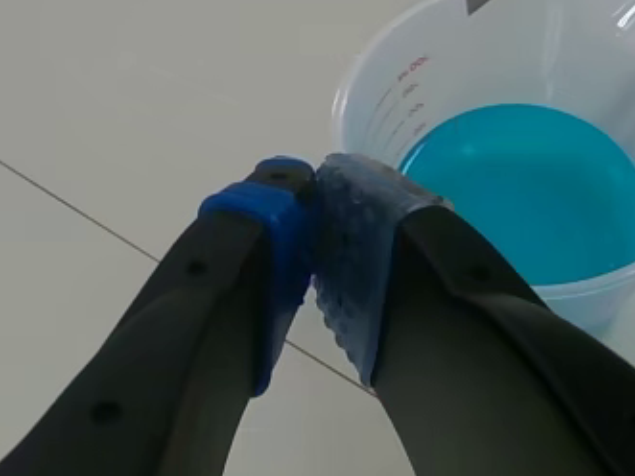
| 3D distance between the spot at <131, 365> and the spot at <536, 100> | 209 millimeters |
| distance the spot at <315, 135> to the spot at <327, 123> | 7 millimeters |
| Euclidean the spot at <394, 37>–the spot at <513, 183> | 73 millimeters |
